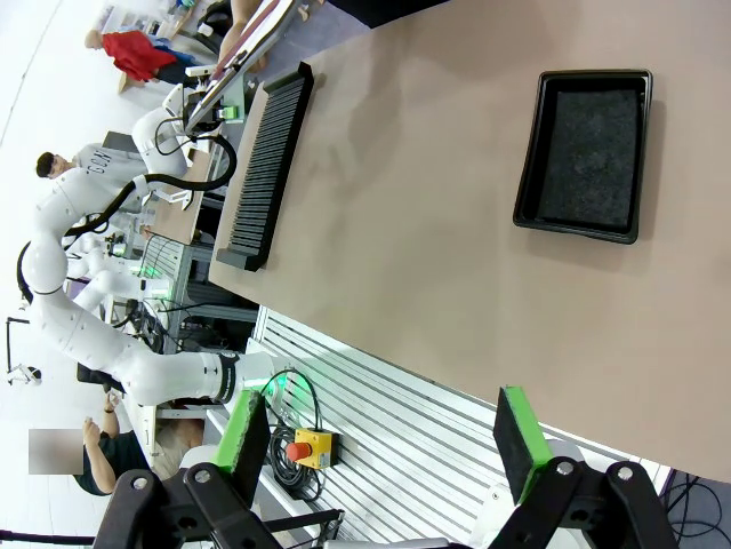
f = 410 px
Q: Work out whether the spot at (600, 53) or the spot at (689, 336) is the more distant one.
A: The spot at (600, 53).
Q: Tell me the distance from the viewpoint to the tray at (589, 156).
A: Approximately 14.9 inches.
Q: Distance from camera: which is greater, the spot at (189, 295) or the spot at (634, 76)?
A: The spot at (189, 295).
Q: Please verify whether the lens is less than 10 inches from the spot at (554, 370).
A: No.
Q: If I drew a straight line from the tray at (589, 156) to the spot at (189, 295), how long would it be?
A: Approximately 79.0 inches.
